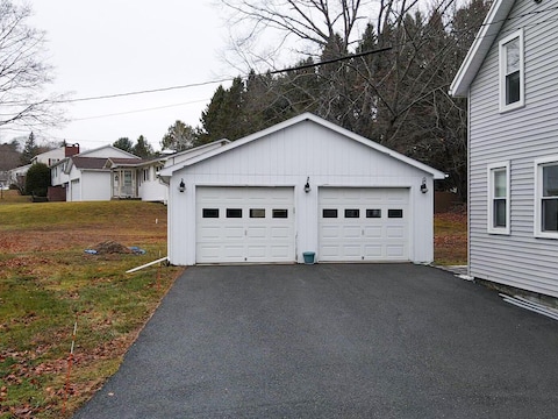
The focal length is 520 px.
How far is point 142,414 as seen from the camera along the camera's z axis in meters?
4.85

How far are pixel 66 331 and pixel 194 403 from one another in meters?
3.67

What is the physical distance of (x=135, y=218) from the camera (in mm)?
30740

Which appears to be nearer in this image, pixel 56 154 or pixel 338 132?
pixel 338 132

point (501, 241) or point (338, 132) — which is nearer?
point (501, 241)

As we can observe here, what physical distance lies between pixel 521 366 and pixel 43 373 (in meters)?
5.58

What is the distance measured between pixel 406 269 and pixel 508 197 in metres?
3.94

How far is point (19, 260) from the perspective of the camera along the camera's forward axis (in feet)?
52.0

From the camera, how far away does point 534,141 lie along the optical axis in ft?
32.7

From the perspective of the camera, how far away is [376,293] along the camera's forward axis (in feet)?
34.7

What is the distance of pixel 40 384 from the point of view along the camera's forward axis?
5672mm

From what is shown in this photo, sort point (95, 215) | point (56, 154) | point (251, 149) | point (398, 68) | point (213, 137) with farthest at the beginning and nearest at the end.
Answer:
point (56, 154) > point (213, 137) > point (95, 215) > point (398, 68) > point (251, 149)

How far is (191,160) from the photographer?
1430cm

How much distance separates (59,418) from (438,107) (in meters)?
24.9

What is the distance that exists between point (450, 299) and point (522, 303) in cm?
130

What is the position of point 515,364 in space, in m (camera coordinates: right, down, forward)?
(2.83, 1.86, 6.24)

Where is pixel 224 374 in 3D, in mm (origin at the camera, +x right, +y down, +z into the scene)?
(-609, 1857, 5935)

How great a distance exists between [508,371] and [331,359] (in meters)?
2.04

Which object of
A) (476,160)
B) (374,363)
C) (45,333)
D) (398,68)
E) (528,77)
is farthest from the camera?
(398,68)

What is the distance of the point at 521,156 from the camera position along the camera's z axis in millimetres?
10405

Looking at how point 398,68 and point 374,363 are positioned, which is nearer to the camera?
point 374,363

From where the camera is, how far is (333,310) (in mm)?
9168

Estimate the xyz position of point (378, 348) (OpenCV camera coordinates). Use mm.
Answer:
(1310, 1829, 6897)
